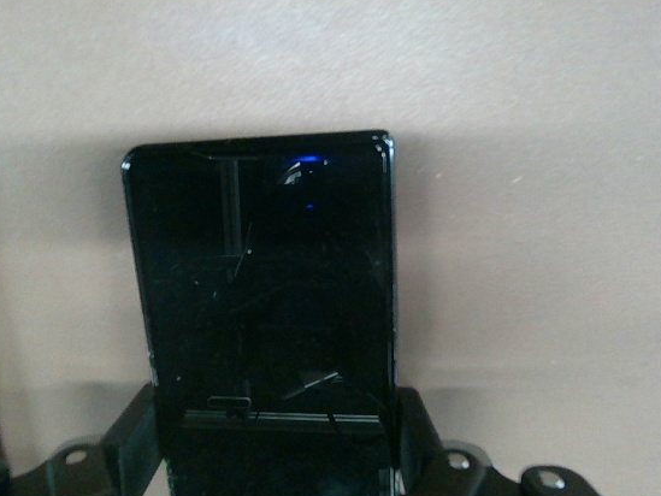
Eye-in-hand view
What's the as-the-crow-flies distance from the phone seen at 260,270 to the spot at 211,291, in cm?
1.5 centimetres
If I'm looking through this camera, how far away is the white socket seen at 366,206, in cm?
The camera can't see the white socket from here.
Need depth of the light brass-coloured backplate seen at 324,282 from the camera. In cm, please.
This image doesn't seem to have a light brass-coloured backplate in it.
